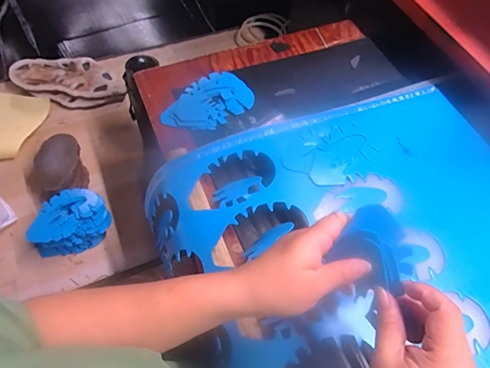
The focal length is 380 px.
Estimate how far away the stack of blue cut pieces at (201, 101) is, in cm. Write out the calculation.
Opposite edges: (163, 124), (241, 80)
Real span ≈ 14.6 cm
Apparent span = √((241 - 163)² + (124 - 80)²) = 90 px
Depth = focal length × real span / apparent span = 380 × 14.6 / 90 = 61.6 cm
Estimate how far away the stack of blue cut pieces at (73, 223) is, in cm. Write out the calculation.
Opposite edges: (31, 223), (111, 222)
Real span ≈ 15.4 cm
Apparent span = √((111 - 31)² + (223 - 222)²) = 80 px
Depth = focal length × real span / apparent span = 380 × 15.4 / 80 = 73.2 cm
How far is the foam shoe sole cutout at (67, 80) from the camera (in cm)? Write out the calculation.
Opposite edges: (12, 82), (124, 82)
Real span ≈ 27.6 cm
Apparent span = 124 - 12 = 112 px
Depth = focal length × real span / apparent span = 380 × 27.6 / 112 = 93.6 cm
